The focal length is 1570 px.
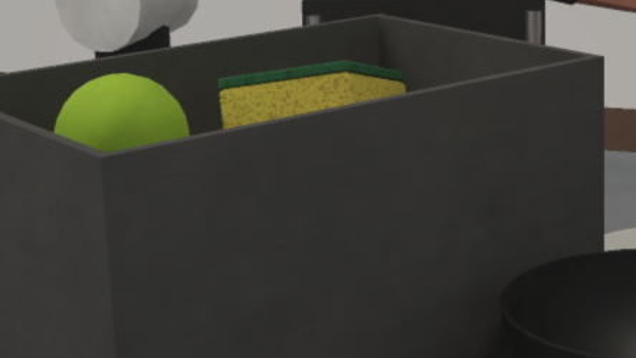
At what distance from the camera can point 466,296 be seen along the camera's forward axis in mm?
808

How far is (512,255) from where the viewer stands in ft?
2.695

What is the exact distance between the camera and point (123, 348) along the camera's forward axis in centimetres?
69.5

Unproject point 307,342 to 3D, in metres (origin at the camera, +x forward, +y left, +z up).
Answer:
(0.753, 0.005, -0.078)

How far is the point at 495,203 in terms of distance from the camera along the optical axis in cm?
80.7

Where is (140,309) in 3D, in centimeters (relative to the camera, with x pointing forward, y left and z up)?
(69.6, 7.7, -5.7)

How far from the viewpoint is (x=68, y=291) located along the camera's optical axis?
2.368 ft

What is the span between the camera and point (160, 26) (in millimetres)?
1259

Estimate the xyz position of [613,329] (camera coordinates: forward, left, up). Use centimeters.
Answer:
(83.4, -15.8, -8.1)

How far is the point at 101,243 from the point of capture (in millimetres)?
684

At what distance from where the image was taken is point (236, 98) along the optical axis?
0.819 metres

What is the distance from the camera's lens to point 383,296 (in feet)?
2.543
